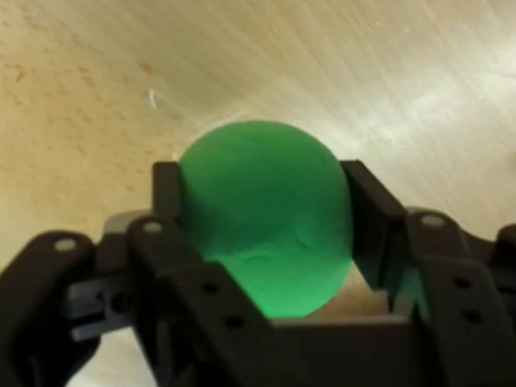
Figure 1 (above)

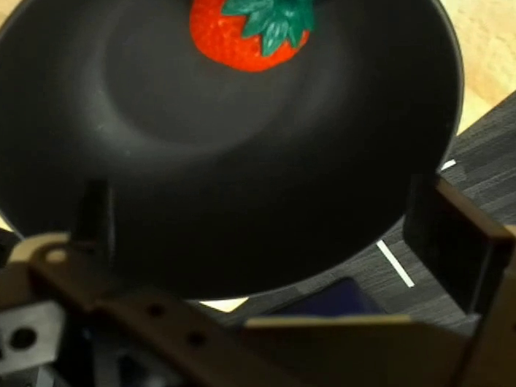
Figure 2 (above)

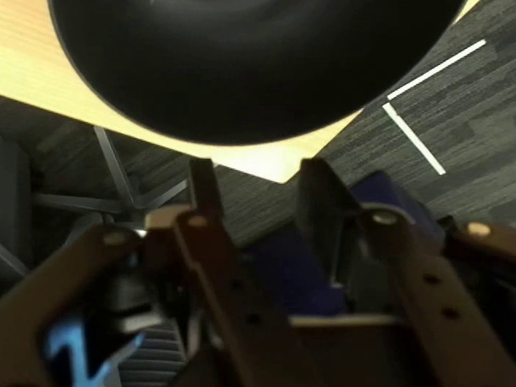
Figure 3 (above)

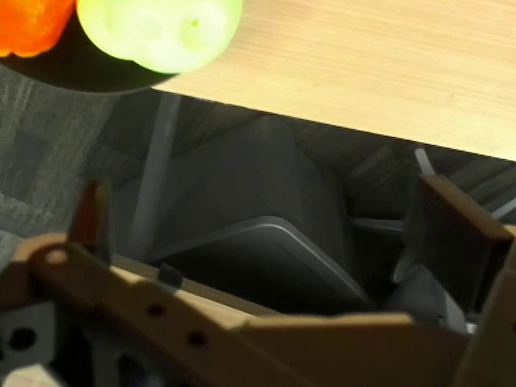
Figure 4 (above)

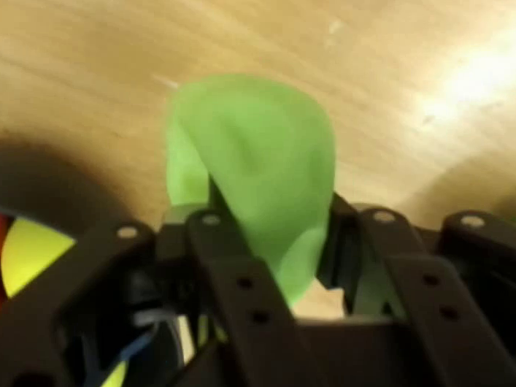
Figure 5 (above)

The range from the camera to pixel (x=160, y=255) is 11.8 cm.
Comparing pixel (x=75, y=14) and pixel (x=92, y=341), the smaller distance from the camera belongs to pixel (x=92, y=341).
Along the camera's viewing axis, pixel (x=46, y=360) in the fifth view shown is 8.1 cm out.
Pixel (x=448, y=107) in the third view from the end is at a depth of 148.7 cm.
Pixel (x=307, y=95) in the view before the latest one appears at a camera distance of 35.8 cm.
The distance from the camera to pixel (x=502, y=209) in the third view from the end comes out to 184.3 cm.
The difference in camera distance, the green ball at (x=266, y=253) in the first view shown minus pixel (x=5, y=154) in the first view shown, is -6.0 cm.
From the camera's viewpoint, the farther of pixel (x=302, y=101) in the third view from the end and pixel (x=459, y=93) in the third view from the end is pixel (x=459, y=93) in the third view from the end.
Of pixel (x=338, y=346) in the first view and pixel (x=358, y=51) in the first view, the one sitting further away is pixel (x=358, y=51) in the first view.
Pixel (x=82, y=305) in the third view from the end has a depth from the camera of 9.9 cm.
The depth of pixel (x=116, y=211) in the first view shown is 21.8 cm.
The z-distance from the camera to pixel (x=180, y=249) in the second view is 25.7 cm.
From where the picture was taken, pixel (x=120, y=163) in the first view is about 20.5 cm away.
